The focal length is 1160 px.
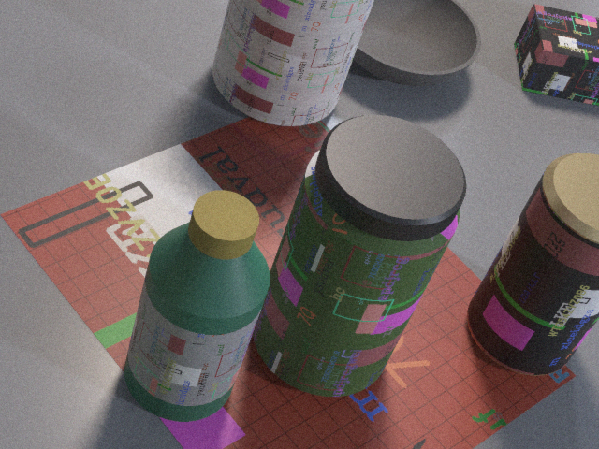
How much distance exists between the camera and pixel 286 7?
681mm

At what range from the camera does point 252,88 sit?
730 mm

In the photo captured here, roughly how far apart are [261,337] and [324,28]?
0.637 ft

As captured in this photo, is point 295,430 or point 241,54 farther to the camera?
point 241,54

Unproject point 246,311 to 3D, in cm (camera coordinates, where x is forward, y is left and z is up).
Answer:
(53.5, 2.4, -4.0)

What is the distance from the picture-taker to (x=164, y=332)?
544 mm

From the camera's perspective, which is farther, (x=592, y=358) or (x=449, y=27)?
(x=449, y=27)

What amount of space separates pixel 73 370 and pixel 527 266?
0.24 metres

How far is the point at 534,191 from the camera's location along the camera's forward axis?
2.004 feet

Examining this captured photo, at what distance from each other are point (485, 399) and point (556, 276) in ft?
0.29

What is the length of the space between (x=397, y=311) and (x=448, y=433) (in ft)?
0.31

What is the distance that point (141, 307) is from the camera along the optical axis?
0.56 meters

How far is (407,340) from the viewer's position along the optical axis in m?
0.66

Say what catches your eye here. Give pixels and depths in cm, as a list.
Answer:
- can (544,274): 60.8 cm
- bottle (197,310): 52.6 cm

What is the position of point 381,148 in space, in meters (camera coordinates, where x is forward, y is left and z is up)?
(0.548, -0.038, 0.036)

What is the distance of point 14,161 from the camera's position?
680 mm

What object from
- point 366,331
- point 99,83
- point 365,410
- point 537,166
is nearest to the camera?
point 366,331

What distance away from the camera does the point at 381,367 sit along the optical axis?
2.028ft
